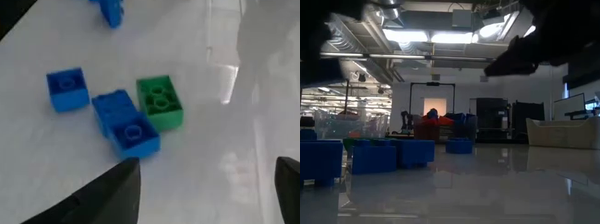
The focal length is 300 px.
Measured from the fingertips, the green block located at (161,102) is 15.7 centimetres away.
